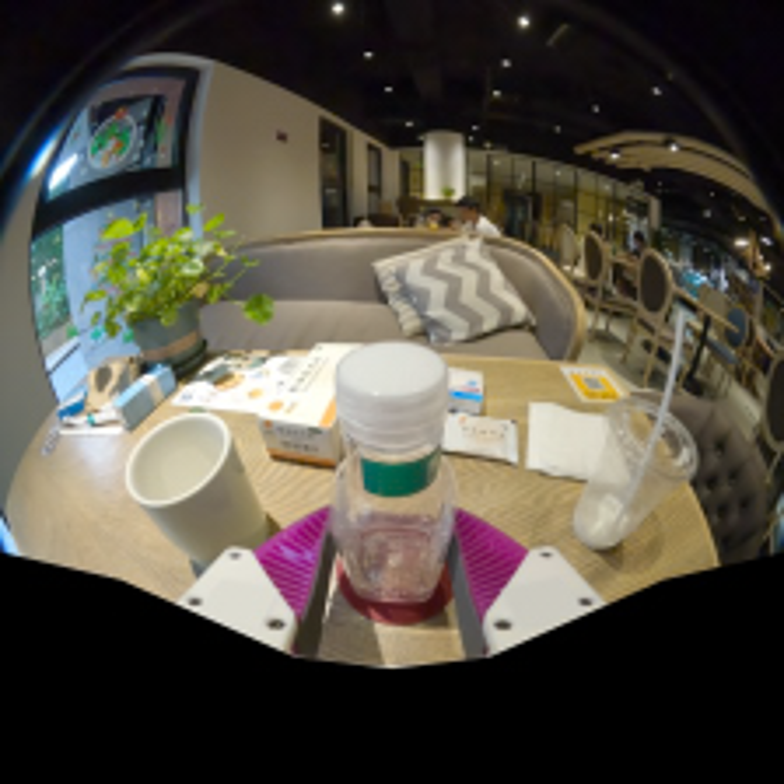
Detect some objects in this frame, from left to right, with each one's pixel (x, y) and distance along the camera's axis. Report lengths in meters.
1. blue tissue box: [155, 386], 0.350 m
2. white cup: [187, 474], 0.195 m
3. white cardboard box: [299, 425], 0.256 m
4. gray sofa: [327, 288], 1.318 m
5. gray chevron pillow: [460, 295], 1.007 m
6. white cardboard box: [463, 386], 0.350 m
7. white wet wipe packet: [491, 439], 0.306 m
8. white napkin: [558, 442], 0.298 m
9. wooden chair: [565, 243], 2.879 m
10. yellow card: [589, 383], 0.407 m
11. wooden chair: [593, 285], 2.166 m
12. clear plastic cup: [607, 512], 0.170 m

